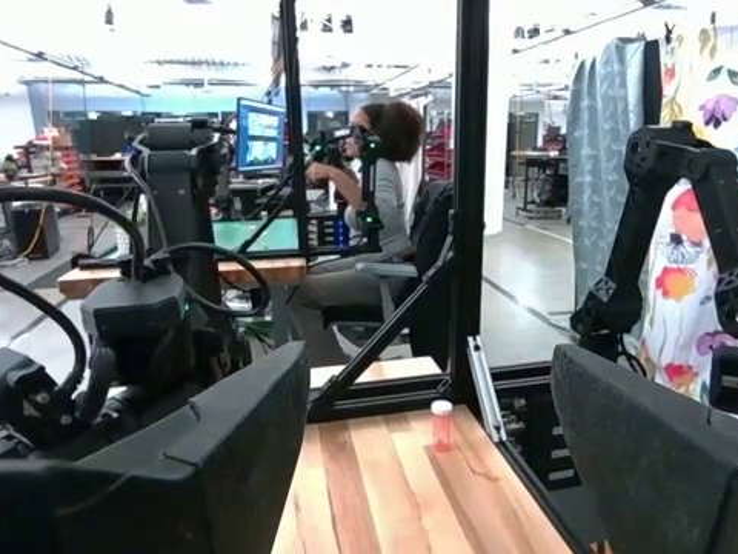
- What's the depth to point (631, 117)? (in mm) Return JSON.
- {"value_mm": 2574}
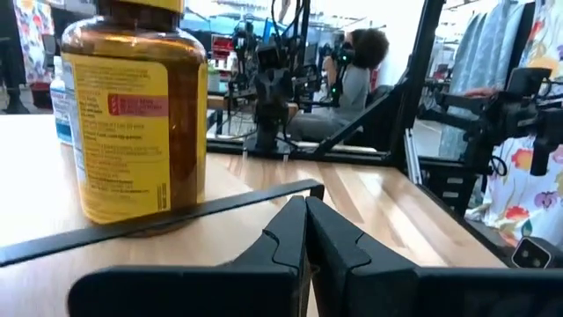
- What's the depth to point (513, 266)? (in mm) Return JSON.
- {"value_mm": 401}
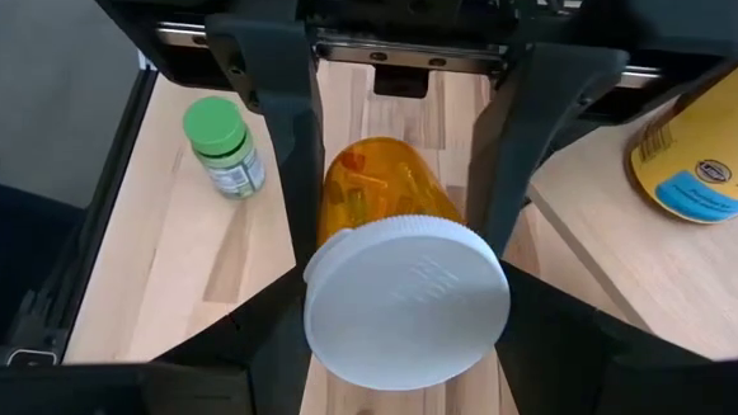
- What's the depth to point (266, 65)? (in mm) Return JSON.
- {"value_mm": 119}
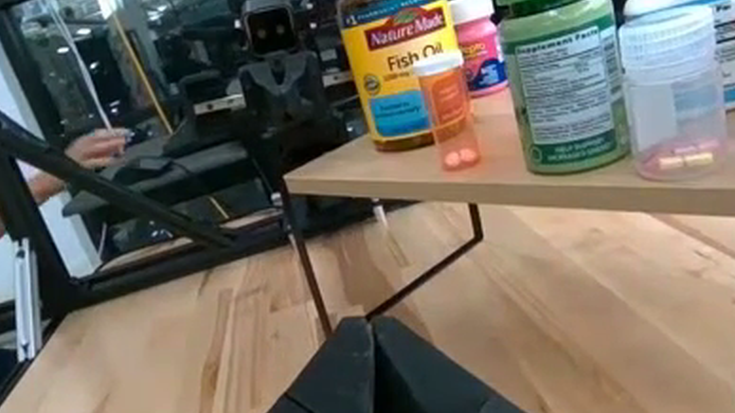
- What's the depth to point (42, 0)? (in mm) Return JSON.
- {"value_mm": 3273}
